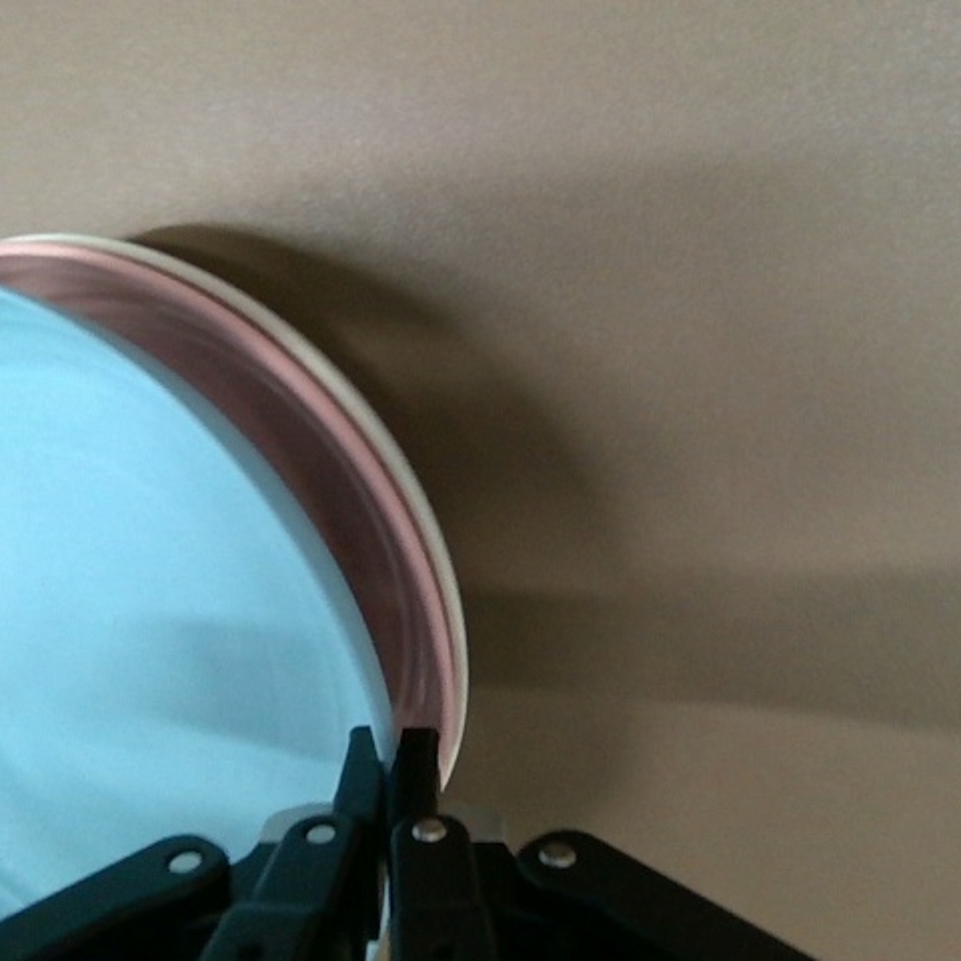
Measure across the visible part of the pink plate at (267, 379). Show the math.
True size ≈ 12.6 cm
Opposite edges: (51, 236), (466, 651)
Size in pixels = √((466 - 51)² + (651 - 236)²) = 587 px
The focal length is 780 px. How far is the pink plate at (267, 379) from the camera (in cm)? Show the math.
Distance = focal length × true size / size in pixels = 780 × 12.6 / 587 = 16.7 cm
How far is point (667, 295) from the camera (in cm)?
16.1
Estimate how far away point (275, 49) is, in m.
0.17
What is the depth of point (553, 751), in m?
0.21
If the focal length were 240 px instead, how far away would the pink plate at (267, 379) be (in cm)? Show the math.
Distance = focal length × true size / size in pixels = 240 × 12.6 / 587 = 5.2 cm
